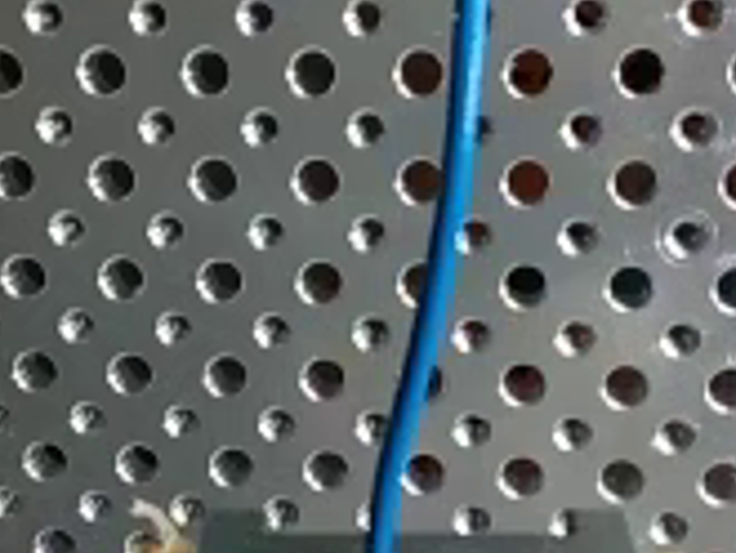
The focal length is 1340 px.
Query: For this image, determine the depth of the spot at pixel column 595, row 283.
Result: Approximately 25.7 cm.
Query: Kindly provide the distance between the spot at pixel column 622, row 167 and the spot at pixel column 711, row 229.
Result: Close to 2.0 cm.
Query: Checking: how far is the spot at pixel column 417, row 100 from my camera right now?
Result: 25.3 cm or so.
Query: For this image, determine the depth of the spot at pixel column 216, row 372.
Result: Depth: 27.6 cm.
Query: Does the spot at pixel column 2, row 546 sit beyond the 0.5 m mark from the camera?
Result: no
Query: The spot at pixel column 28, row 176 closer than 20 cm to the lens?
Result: no
